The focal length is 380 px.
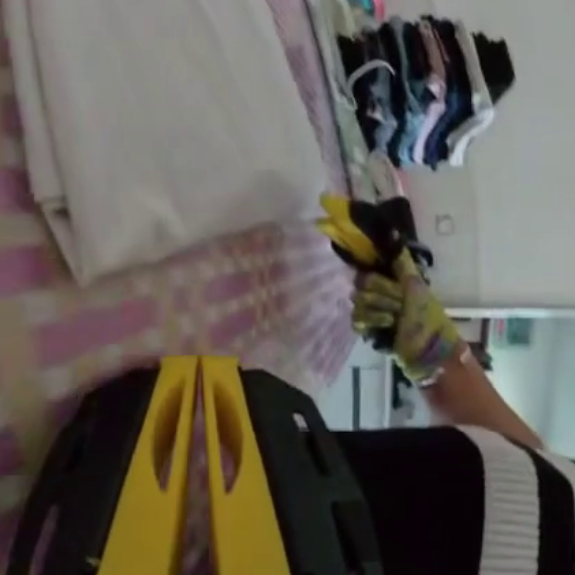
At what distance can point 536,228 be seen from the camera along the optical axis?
255.7 centimetres

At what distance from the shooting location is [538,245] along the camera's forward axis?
2569 mm

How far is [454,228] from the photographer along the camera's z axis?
2775mm

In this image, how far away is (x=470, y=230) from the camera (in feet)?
8.978

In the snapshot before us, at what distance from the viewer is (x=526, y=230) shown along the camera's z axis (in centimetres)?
258.5

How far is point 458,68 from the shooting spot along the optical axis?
3.270 ft
